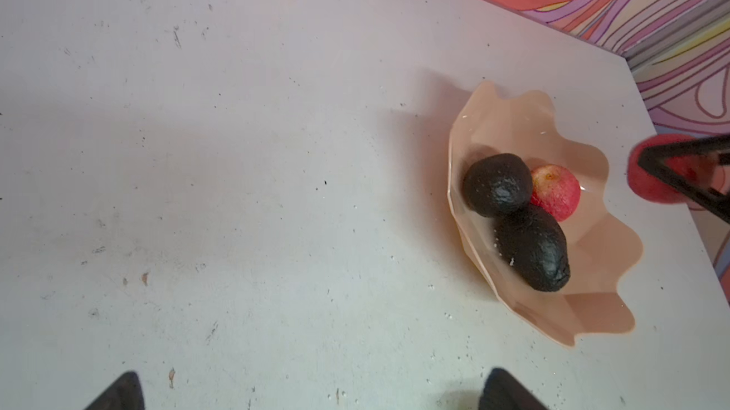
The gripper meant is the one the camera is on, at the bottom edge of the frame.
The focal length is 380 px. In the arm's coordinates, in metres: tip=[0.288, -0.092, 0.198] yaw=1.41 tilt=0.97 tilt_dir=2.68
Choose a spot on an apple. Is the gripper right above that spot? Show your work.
Apple: pixel (555, 191)
Going straight down, the gripper lands at: (192, 384)
Offset right in the picture ≈ 0.332 m
Offset up in the picture ≈ 0.160 m
Picture right, in the arm's axes = (cos(yaw), sin(yaw)) = (cos(1.41), sin(1.41)) = (0.160, 0.987)
Picture up, in the arm's axes = (-sin(yaw), cos(yaw)) = (-0.987, 0.160)
Move = offset right × picture right + offset up × picture up = 0.332 × (0.160, 0.987) + 0.160 × (-0.987, 0.160) = (-0.105, 0.353) m
Goal = tip + move = (0.288, -0.092) + (-0.105, 0.353) = (0.183, 0.261) m
Distance to move = √((-0.105)² + 0.353²) = 0.368 m
Lined up (within 0.02 m)? 0.368 ≥ 0.02, so no
